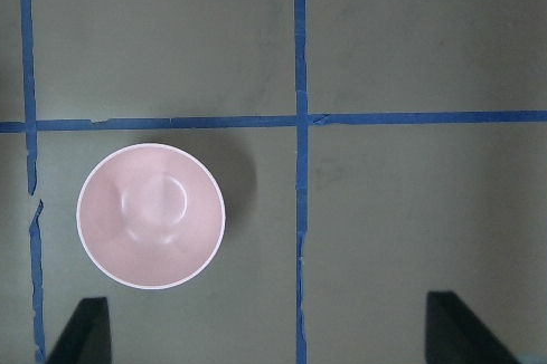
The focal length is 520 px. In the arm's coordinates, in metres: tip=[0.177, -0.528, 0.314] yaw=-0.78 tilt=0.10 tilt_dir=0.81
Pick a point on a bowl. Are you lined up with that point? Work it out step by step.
Bowl: pixel (151, 214)
Spot straight below the gripper: (243, 184)
Error right in the image: about -0.083 m
Error up in the image: about -0.026 m
Image right, in the arm's axes = (cos(yaw), sin(yaw)) = (cos(-0.78), sin(-0.78)) = (0.711, -0.703)
Image up, in the arm's axes = (-sin(yaw), cos(yaw)) = (0.703, 0.711)
Move = error right * image right + error up * image up = -0.083 * (0.711, -0.703) + (-0.026) * (0.703, 0.711) = (-0.077, 0.040) m
New position = tip + move = (0.177, -0.528) + (-0.077, 0.040) = (0.100, -0.488) m
Distance to move = sqrt((-0.077)^2 + 0.040^2) = 0.087 m
Lined up (within 0.02 m)? 0.087 >= 0.02, so no
